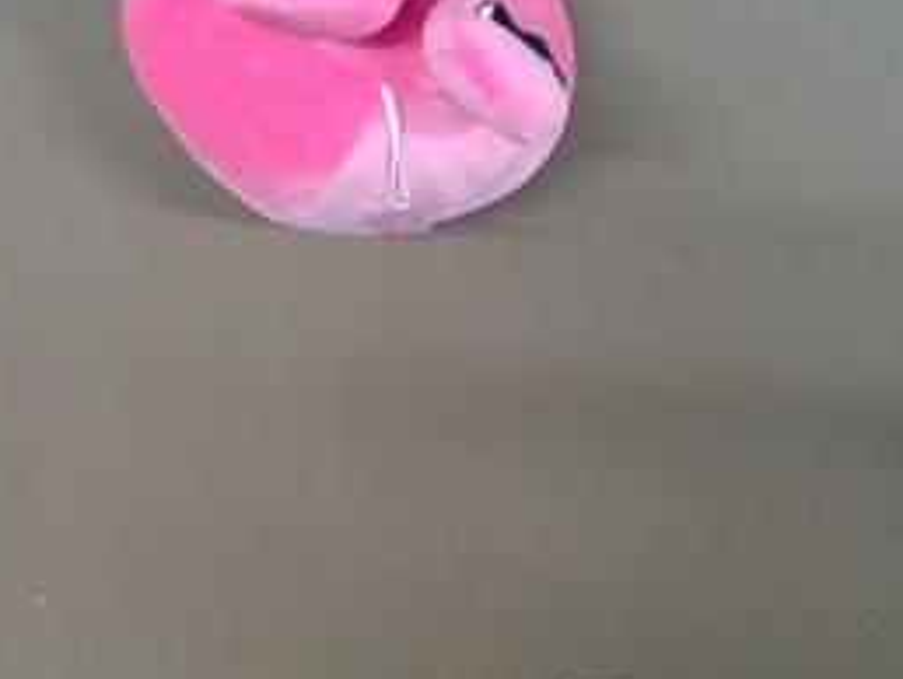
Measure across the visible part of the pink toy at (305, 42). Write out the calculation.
Actual span ≈ 18.4 cm
Edge pixels: (127, 42), (572, 42)
Span in pixels = 572 − 127 = 445 px
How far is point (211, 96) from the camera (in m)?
0.515
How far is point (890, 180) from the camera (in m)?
0.636
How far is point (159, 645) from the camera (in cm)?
68.5
